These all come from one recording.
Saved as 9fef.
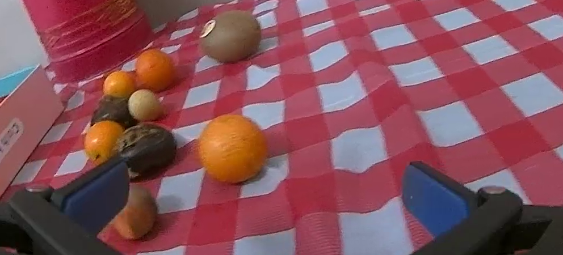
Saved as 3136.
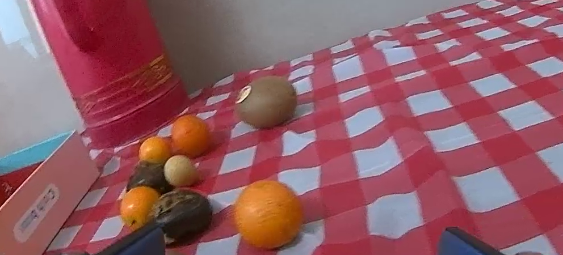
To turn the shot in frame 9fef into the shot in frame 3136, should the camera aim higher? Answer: Yes.
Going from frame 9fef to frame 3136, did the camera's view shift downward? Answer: No.
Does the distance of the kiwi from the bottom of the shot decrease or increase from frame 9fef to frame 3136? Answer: Decrease.
